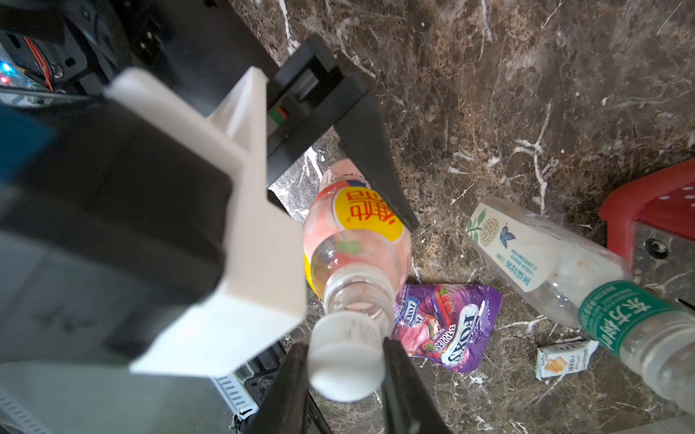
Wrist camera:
Does the white cap at (346, 368) fail to be nearer the lens than the green label at (619, 305)?
no
If the two objects were slid sideways until they lined up along the camera's line of sight, which would block the other from view, the white cap at (346, 368) or the green label at (619, 305)?
the white cap
If someone meant to list the green label at (619, 305) and the yellow-red label at (360, 208) from left to right but mistakenly went right to left, which would they name first, the yellow-red label at (360, 208) or the green label at (619, 305)?
the green label
If the green label at (619, 305) were pulled directly toward the yellow-red label at (360, 208), would it move to the right or left in the image?
left
To crop the green label at (619, 305) out of the photo while keeping the yellow-red label at (360, 208), which edge should you trim from: bottom or top?
bottom
If the photo were read like a map with north at the top, which of the green label at (619, 305) or the yellow-red label at (360, 208) would be further south?
the green label
